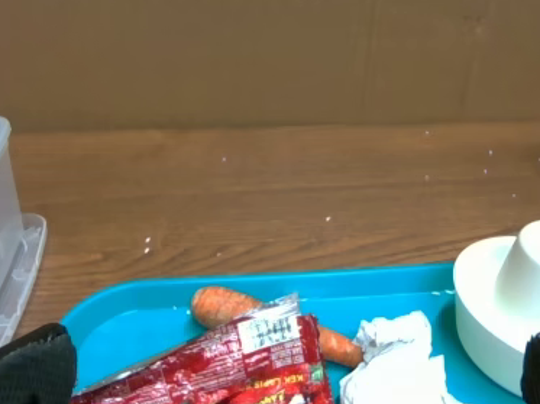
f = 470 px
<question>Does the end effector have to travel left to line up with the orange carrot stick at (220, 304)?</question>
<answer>yep</answer>
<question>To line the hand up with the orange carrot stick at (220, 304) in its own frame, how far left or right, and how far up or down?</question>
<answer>The gripper should go 51 millimetres to the left and 131 millimetres down.</answer>
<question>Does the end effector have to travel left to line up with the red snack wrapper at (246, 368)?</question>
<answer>yep</answer>
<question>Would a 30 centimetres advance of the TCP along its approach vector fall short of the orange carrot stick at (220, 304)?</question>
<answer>nope</answer>
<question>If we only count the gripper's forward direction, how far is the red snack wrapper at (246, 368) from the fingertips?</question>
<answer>I'd say 121 millimetres.</answer>
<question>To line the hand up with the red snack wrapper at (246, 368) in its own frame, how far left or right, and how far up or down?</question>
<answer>In the gripper frame, pointing the fingers straight at the red snack wrapper at (246, 368) calls for a shift of 30 millimetres to the left and 137 millimetres down.</answer>
